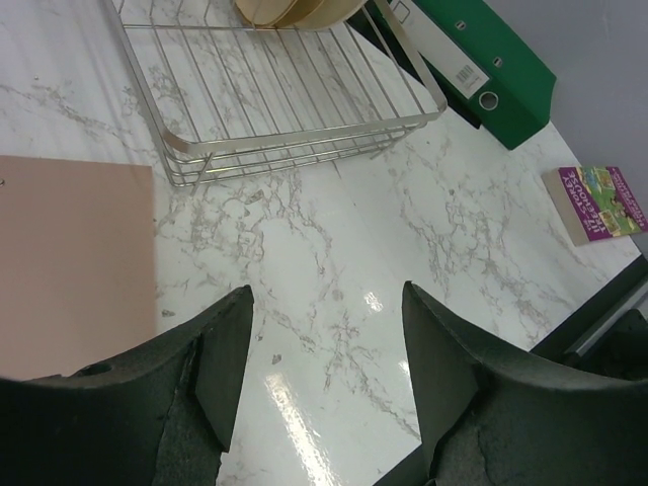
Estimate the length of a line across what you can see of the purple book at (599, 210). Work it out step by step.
Real span: about 12.7 cm
Edge pixels: (579, 167), (612, 236)
Apparent span = sqrt((612 - 579)^2 + (236 - 167)^2) = 76 px
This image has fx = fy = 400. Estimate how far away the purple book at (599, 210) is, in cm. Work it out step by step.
Distance from the camera = focal length * real span / apparent span = 400 * 12.7 / 76 = 66.8 cm
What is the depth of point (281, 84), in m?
0.501
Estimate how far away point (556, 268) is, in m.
0.584
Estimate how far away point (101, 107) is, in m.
0.390
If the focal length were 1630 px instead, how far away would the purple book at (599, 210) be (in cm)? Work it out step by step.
Distance from the camera = focal length * real span / apparent span = 1630 * 12.7 / 76 = 272.4 cm
